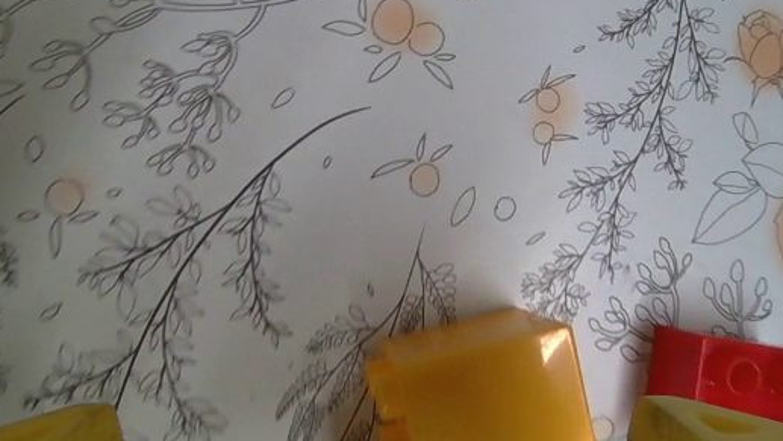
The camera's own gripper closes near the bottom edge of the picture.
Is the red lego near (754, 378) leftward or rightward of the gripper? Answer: right
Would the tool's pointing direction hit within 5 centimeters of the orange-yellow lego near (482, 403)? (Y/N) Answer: Y.
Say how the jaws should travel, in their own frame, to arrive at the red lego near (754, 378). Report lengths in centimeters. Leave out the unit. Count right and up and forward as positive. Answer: [9.0, -2.4, 3.8]
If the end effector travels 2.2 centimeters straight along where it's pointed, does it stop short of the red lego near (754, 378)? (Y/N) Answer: Y.
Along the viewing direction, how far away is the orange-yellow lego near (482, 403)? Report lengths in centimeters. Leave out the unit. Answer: 12.2
